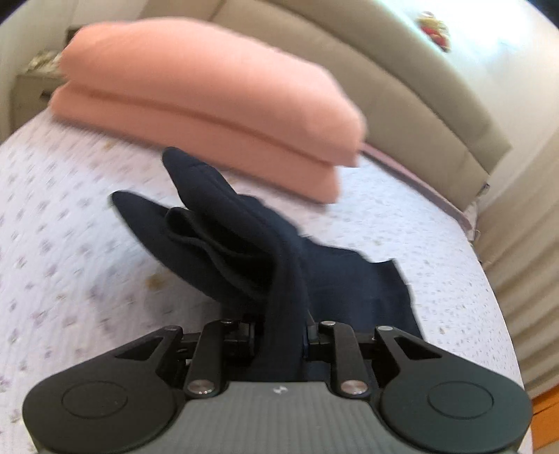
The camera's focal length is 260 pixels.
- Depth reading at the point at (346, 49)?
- Seen from the camera, the point at (346, 49) lies at a depth of 69.1 cm.
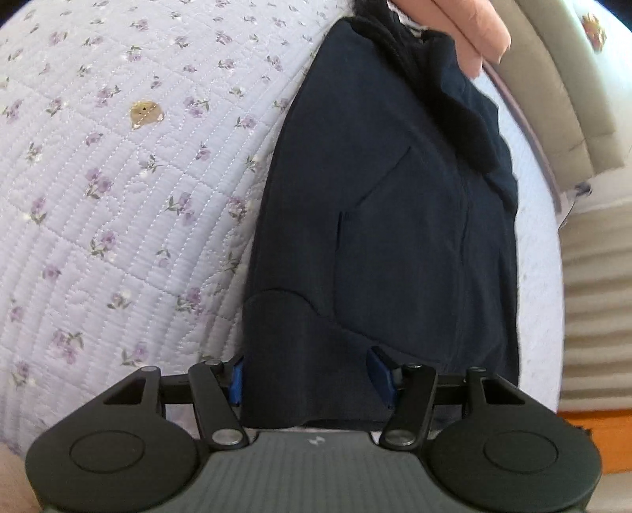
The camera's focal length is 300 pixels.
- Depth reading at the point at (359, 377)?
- Seen from the camera, the point at (359, 377) lies at a depth of 17.4 cm.
